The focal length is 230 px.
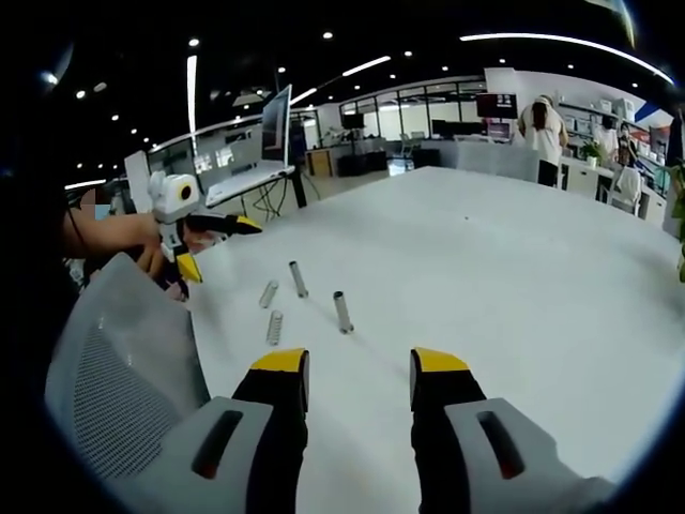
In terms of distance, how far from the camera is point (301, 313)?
303 millimetres

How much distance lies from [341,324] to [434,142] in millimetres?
4876

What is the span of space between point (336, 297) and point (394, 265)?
0.17 m

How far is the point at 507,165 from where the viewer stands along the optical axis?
84.4cm

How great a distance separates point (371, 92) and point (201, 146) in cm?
463.2

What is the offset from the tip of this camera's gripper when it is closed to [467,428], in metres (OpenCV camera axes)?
(0.028, -0.013, -0.083)

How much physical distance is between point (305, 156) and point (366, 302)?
18.489 feet

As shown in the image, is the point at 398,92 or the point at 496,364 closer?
the point at 496,364

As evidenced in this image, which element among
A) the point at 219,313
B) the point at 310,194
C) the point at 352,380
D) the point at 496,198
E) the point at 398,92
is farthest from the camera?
the point at 398,92

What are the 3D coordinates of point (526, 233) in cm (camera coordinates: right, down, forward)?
(38.4, -4.2, 39.4)

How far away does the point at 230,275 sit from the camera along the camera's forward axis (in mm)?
424

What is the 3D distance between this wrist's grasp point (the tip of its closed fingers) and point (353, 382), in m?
0.10

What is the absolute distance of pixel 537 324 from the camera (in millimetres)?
202

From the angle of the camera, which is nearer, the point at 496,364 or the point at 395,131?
the point at 496,364

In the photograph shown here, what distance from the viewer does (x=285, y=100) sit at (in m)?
0.52

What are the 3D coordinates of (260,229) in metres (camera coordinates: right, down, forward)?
(-0.158, -0.040, 0.365)

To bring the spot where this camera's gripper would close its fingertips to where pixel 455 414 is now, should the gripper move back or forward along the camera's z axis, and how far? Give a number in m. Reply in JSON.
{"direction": "back", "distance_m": 0.076}

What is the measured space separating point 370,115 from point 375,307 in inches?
251.26

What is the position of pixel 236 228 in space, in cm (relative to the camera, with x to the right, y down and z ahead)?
(-19.6, -4.1, 34.4)

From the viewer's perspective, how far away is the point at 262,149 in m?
0.78

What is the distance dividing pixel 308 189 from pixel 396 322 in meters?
4.15

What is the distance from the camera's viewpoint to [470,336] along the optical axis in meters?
0.22

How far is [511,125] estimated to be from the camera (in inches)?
93.73

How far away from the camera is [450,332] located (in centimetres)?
23.3

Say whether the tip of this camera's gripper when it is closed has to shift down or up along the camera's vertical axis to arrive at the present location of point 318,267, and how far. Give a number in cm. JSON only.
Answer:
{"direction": "up", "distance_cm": 3.6}

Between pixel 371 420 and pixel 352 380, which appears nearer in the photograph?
pixel 371 420

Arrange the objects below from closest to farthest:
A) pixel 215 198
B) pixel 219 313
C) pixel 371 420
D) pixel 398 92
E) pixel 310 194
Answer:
pixel 371 420 → pixel 219 313 → pixel 215 198 → pixel 310 194 → pixel 398 92
